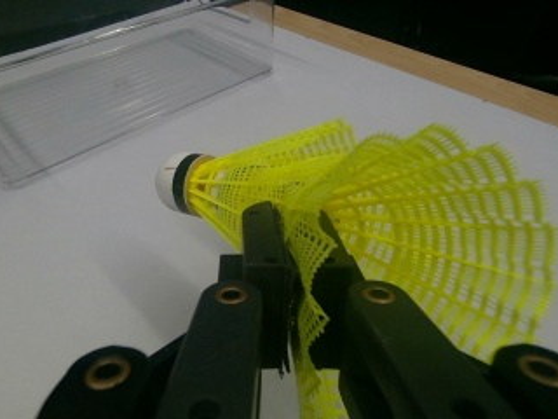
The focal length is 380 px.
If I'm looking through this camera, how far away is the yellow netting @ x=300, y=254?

3.4 inches

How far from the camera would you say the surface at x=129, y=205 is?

9.3 inches

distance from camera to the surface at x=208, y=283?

7.8 inches

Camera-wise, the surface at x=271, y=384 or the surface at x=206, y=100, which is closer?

The surface at x=271, y=384

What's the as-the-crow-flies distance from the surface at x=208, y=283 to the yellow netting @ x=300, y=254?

4.8 inches

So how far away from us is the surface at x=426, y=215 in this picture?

4.9 inches

